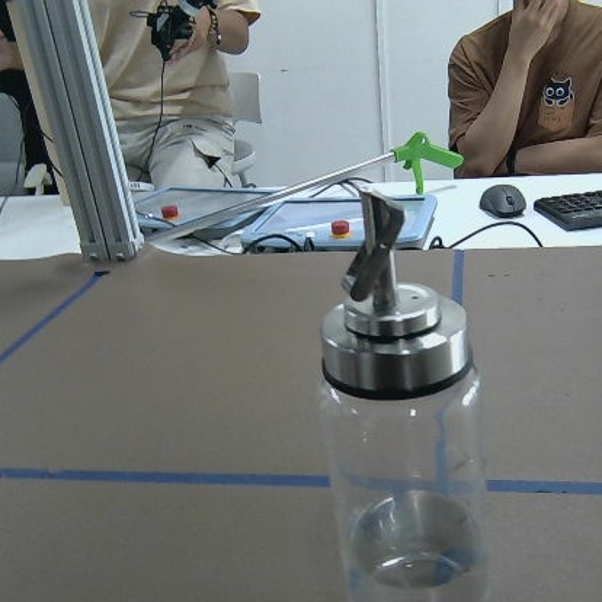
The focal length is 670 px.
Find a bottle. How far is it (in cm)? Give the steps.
Pixel: (400, 381)
Endpoints: (328, 447), (481, 439)
Span in the image = √((481 - 328)² + (447 - 439)²) = 153 px
Physical span ≈ 5.3 cm
Distance = focal length · physical span / span in the image = 670 · 5.3 / 153 = 23.2 cm
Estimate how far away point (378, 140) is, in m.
2.571
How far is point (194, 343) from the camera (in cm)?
59.0
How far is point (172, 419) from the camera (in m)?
0.487
